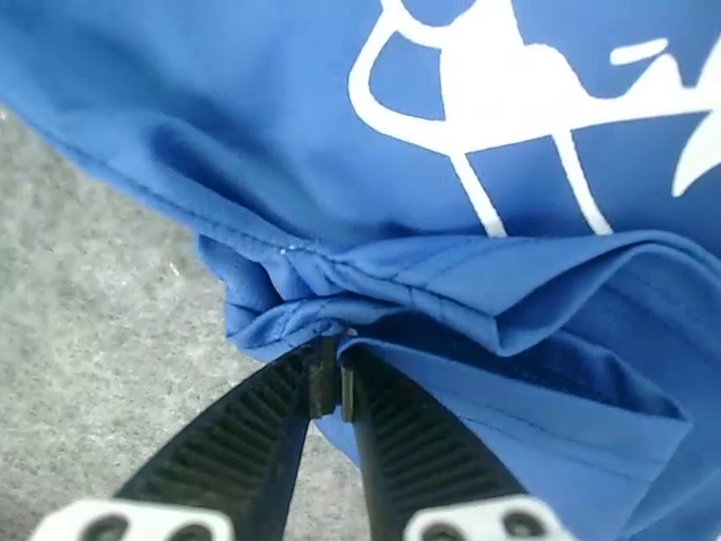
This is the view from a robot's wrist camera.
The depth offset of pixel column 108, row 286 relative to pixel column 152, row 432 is -26 millimetres.
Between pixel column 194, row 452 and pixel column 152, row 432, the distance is 84 millimetres.
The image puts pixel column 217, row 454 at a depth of 89 millimetres.
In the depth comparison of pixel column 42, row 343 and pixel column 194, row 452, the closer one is pixel column 194, row 452.
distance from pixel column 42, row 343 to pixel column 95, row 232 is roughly 44 millimetres
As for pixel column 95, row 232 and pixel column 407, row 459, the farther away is pixel column 95, row 232.
